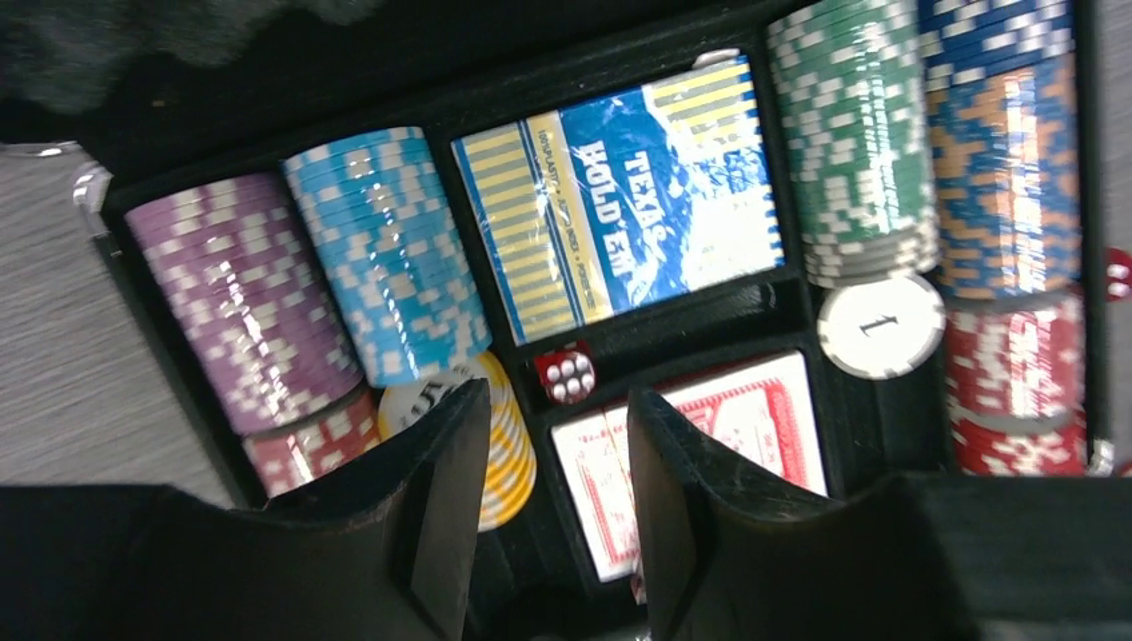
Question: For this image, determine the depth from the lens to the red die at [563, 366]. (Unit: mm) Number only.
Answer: 190

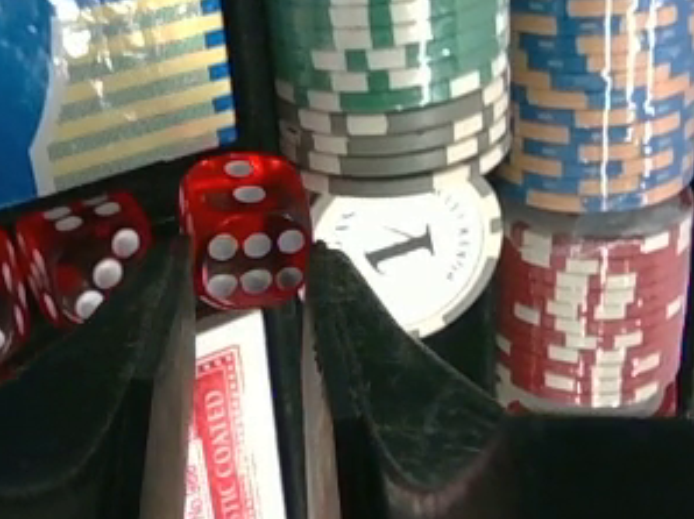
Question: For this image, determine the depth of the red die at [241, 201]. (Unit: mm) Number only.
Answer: 147

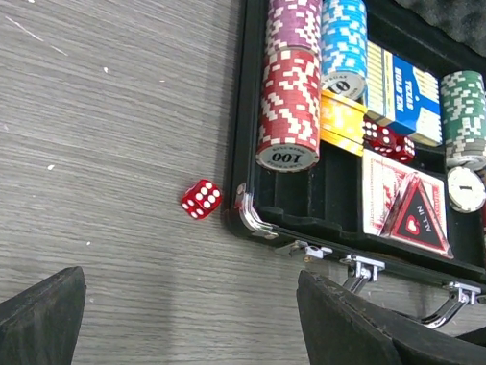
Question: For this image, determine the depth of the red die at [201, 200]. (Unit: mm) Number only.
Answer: 241

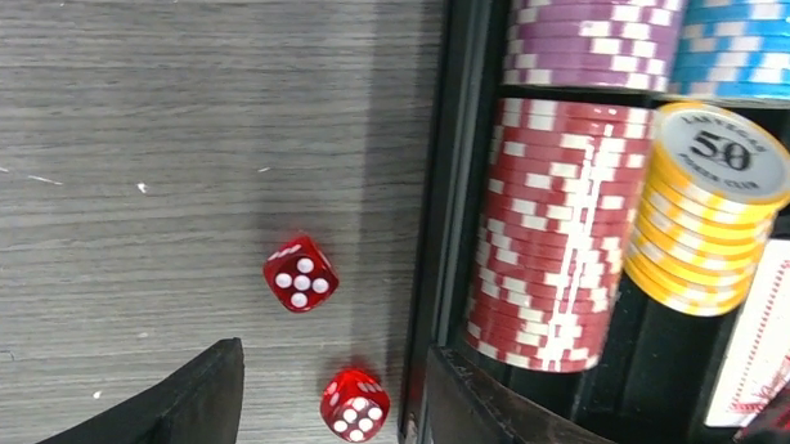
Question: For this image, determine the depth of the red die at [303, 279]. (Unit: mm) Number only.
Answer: 172

